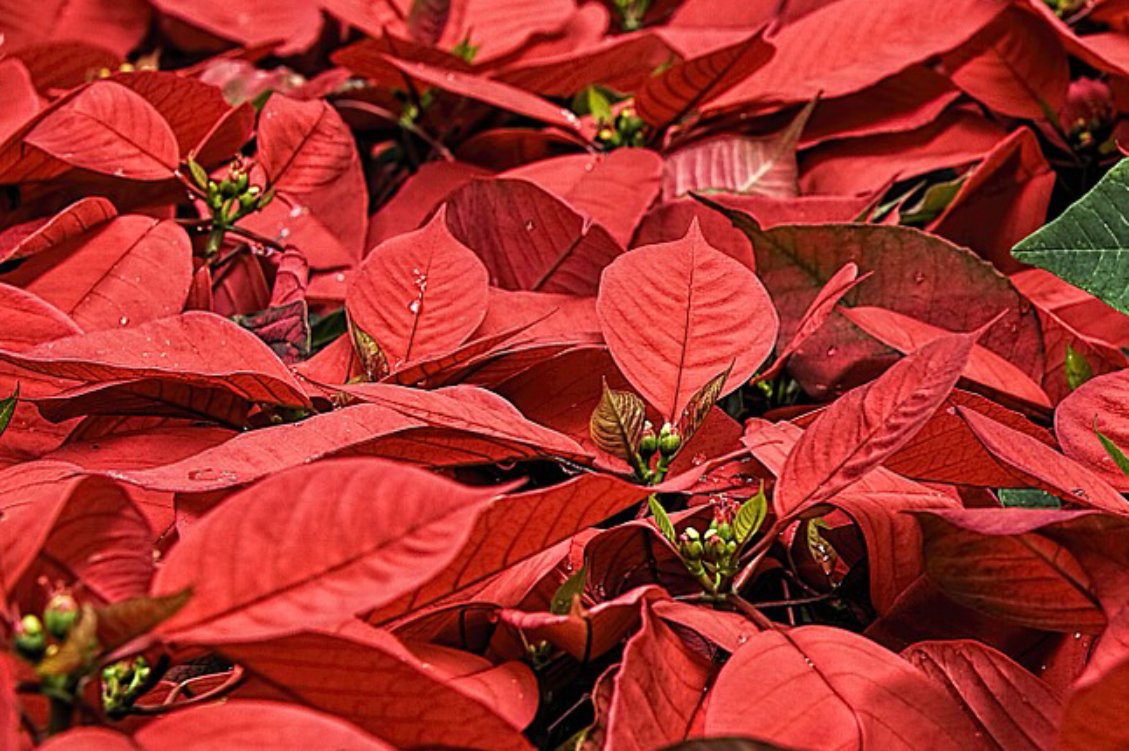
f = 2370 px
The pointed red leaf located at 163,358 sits 25.0 inches from the camera.
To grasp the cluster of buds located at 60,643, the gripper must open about 0.9 inches.
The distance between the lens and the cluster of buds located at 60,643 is 20.2 inches.
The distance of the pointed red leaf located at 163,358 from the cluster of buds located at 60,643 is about 5.4 inches.
